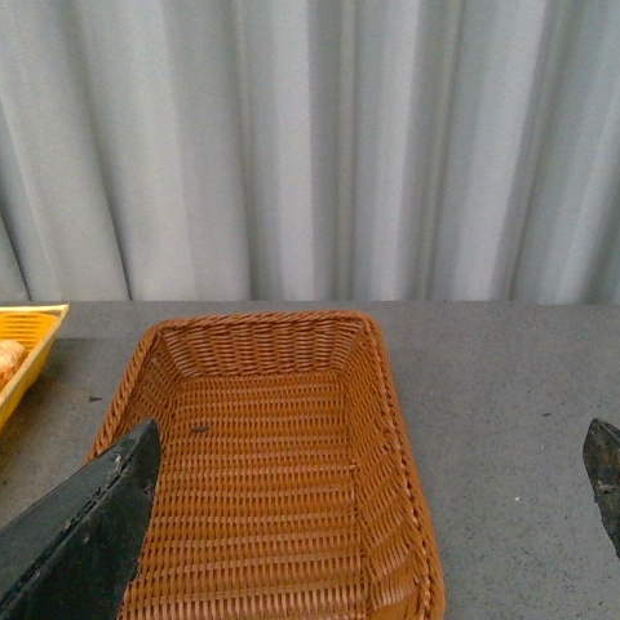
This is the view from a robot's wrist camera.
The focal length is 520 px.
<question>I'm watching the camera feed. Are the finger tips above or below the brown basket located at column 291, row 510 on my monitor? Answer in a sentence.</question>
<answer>The finger tips appear above the brown basket located at column 291, row 510 in the image.</answer>
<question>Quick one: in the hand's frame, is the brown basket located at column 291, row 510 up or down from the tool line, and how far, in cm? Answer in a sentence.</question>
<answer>Shift 26.5 cm down.</answer>
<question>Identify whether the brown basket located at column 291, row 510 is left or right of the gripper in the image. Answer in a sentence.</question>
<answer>That's left.</answer>
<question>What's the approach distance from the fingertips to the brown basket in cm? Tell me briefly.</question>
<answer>About 19.7 cm along the axis.</answer>
